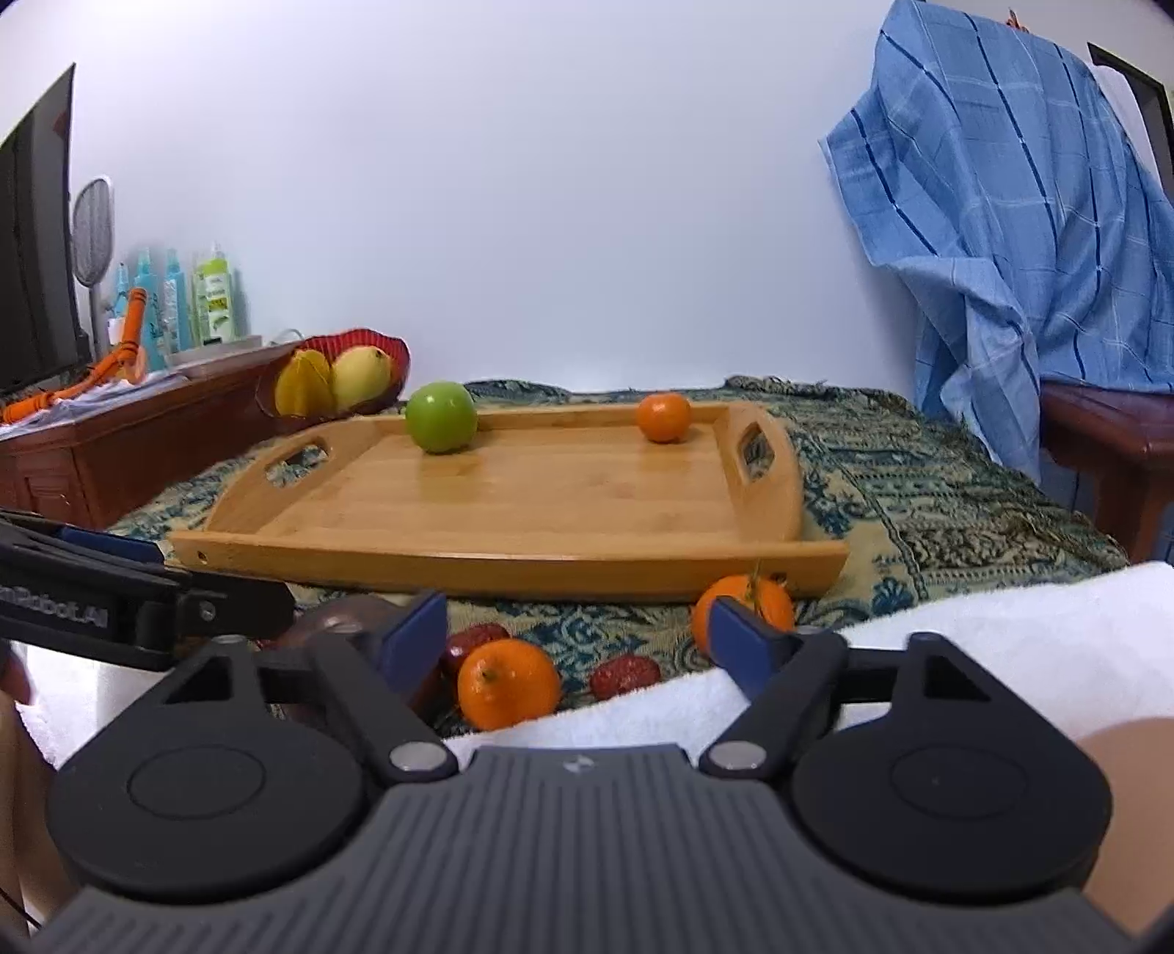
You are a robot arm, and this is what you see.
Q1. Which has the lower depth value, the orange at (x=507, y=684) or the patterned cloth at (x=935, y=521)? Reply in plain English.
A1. The orange is the nearer one.

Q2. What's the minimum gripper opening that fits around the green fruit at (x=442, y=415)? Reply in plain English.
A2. Something like 57mm.

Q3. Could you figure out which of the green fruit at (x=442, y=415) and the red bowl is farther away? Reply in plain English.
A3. The red bowl is farther.

